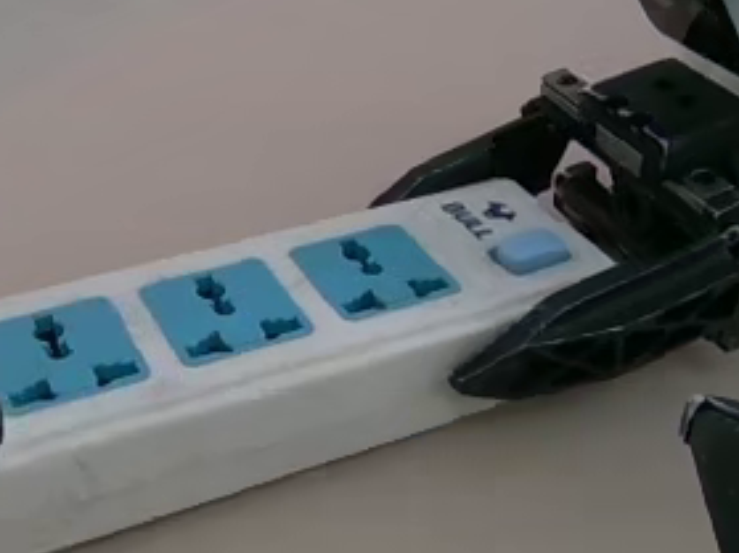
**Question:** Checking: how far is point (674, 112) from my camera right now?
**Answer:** about 0.285 meters

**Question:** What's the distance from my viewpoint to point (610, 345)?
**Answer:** about 0.269 meters

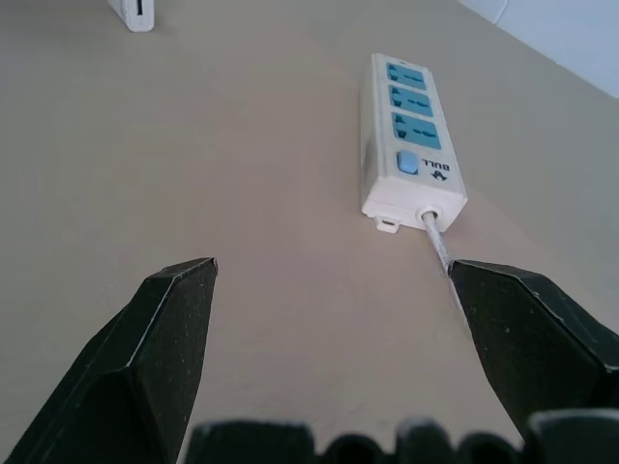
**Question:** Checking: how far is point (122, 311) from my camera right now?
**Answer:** about 0.071 meters

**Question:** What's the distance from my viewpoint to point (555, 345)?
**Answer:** about 0.064 meters

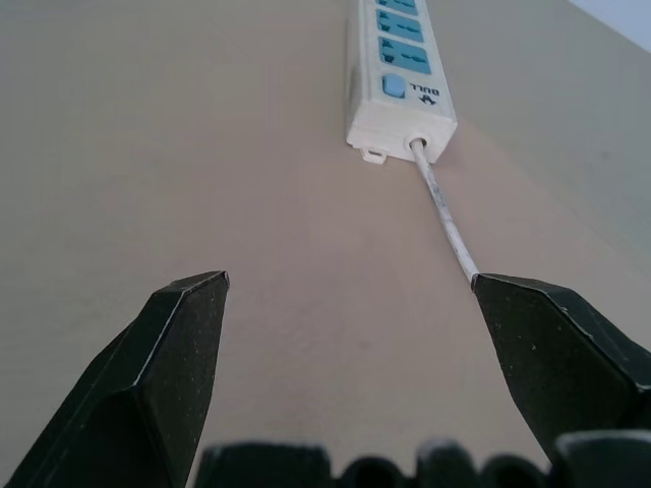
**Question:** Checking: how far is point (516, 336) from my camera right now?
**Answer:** about 0.084 meters

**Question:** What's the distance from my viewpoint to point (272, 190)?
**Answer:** about 0.220 meters

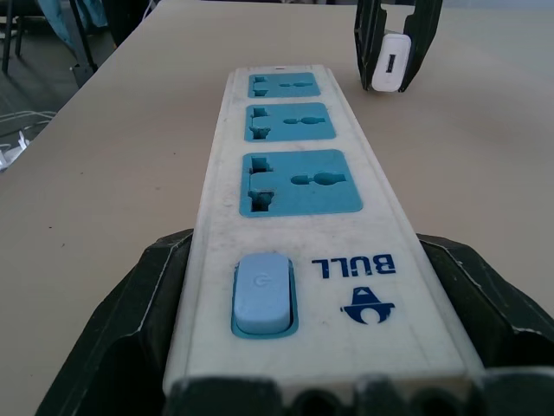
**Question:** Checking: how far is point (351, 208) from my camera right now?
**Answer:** about 0.087 meters

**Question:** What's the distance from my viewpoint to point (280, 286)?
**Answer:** about 0.066 meters

